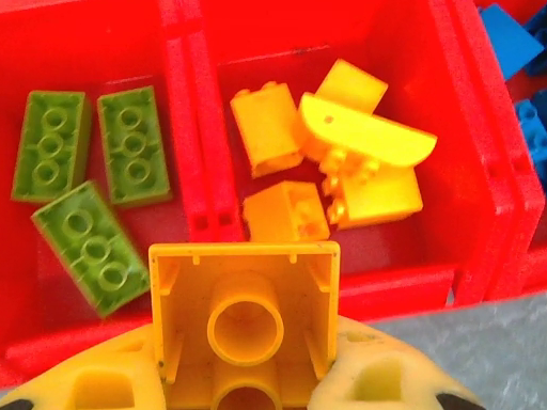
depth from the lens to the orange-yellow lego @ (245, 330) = 8.3 centimetres
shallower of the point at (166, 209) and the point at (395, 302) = the point at (395, 302)
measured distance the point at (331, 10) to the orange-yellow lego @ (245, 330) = 20.3 centimetres
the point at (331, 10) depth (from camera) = 23.2 centimetres
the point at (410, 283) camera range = 20.0 centimetres
